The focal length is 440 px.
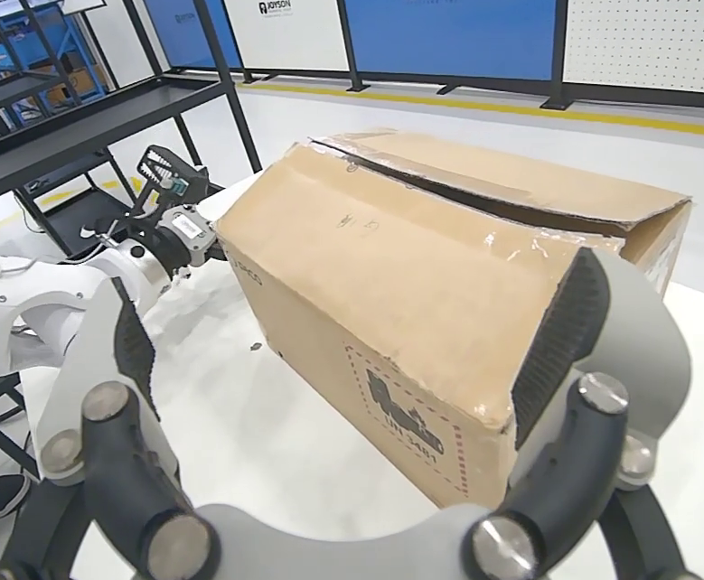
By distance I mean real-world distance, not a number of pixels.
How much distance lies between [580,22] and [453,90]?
2.712ft

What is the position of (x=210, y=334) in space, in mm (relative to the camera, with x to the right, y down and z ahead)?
(-171, 57, 538)

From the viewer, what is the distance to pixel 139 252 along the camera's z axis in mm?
473

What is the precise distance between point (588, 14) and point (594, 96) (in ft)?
1.34

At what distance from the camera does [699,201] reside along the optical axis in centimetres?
143.4

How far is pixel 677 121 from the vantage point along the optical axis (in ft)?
6.01

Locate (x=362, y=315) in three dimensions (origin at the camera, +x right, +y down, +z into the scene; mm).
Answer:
(5, 18, 273)

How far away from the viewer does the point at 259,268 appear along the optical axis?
0.34 meters

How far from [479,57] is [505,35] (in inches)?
7.71

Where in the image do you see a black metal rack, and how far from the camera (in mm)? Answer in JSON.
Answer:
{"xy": [56, 145], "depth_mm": 786}

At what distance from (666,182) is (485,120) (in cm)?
93.5

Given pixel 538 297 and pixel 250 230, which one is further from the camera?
pixel 250 230

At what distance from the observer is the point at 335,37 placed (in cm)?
274.7

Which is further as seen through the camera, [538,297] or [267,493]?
[267,493]

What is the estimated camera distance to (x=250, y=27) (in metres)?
3.13

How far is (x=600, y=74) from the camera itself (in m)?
2.01

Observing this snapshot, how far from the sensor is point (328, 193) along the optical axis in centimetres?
35.1
